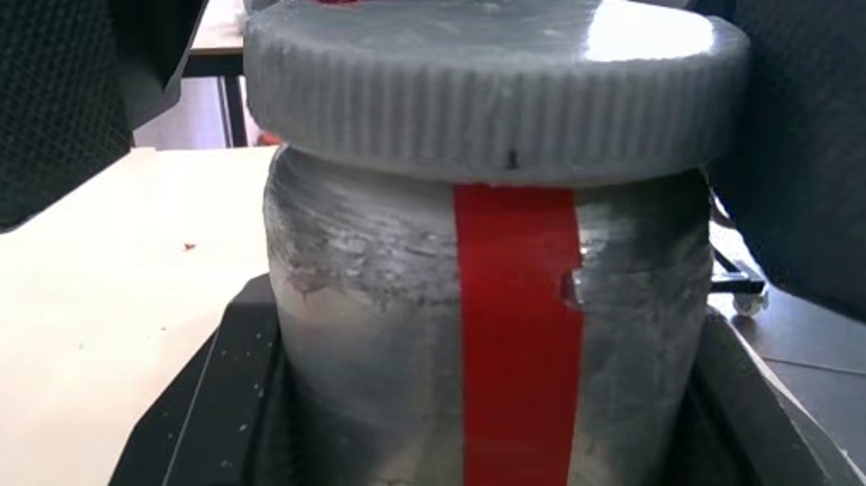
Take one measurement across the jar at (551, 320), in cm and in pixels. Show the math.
Physical size ≈ 4.1 cm
Edges: (279, 320), (702, 320)
Size in pixels = 702 − 279 = 423 px
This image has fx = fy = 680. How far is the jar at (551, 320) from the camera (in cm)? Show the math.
Distance from the camera = focal length × physical size ÷ size in pixels = 680 × 4.1 ÷ 423 = 6.6 cm
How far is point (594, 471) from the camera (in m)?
0.063
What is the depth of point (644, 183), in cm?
5.8
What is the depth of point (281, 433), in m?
0.069
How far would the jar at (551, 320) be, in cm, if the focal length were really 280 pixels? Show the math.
Distance from the camera = focal length × physical size ÷ size in pixels = 280 × 4.1 ÷ 423 = 2.7 cm
